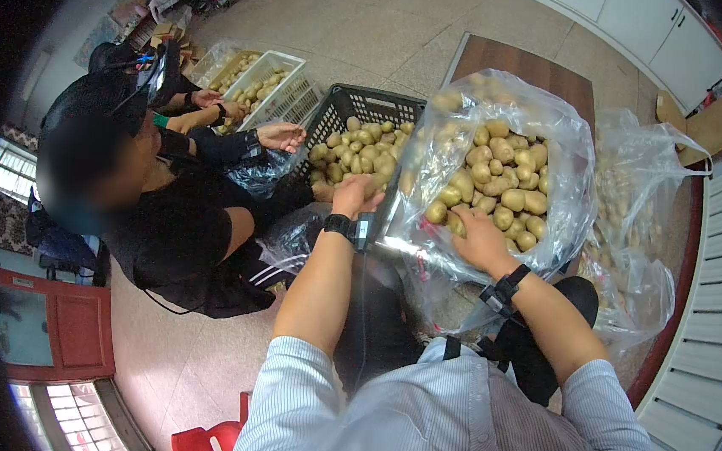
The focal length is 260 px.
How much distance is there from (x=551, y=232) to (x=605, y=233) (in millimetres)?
391

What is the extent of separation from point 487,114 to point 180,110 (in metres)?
1.155

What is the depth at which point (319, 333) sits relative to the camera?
1.073 ft

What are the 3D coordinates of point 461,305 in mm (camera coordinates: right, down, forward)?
(332, 263, 791)

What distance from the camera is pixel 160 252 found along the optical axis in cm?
51.6

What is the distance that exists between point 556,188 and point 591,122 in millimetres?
468

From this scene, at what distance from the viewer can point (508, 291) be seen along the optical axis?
0.375 meters

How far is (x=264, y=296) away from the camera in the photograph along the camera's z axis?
649 millimetres

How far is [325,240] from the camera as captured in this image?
1.379 feet

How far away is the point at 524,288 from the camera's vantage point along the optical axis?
33.5 cm

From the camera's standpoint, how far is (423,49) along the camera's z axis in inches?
45.02

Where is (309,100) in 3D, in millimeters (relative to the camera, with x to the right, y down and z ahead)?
(-245, -583, 1103)

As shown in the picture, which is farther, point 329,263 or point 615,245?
point 615,245

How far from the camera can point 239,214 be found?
52.1cm

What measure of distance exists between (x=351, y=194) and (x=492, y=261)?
280mm

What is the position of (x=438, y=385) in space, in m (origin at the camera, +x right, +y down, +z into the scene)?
(0.103, 0.221, 0.298)

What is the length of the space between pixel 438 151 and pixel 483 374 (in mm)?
464

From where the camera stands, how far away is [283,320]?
1.080ft

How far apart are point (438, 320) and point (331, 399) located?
0.636m
